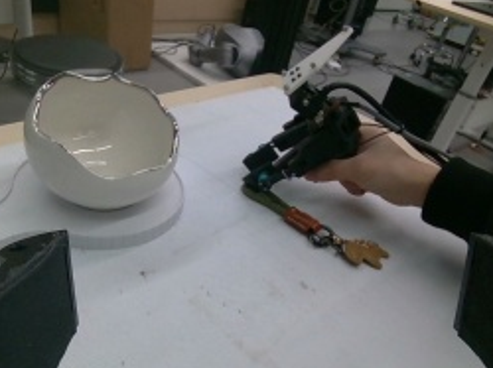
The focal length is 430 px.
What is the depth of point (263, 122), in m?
0.661
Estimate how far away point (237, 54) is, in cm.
249.0
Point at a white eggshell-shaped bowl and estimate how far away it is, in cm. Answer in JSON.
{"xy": [101, 130], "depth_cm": 42.8}
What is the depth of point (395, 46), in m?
4.001
